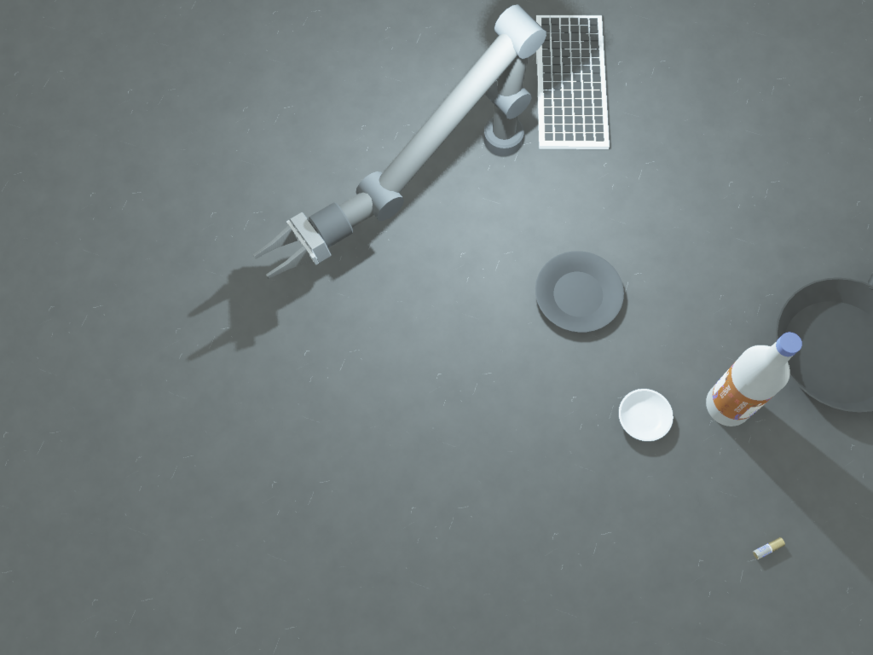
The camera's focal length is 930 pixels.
> How far is the bowl at (645, 414) from me, looking through this camera? Say it as you would aloud.
one hundred fifty-five centimetres
> What is the depth value of the point at (780, 326)? Say it as you would aloud.
one hundred fifty-seven centimetres
> Camera distance of the bottle at (752, 380)? Say it as you would aloud.
one hundred thirty-seven centimetres
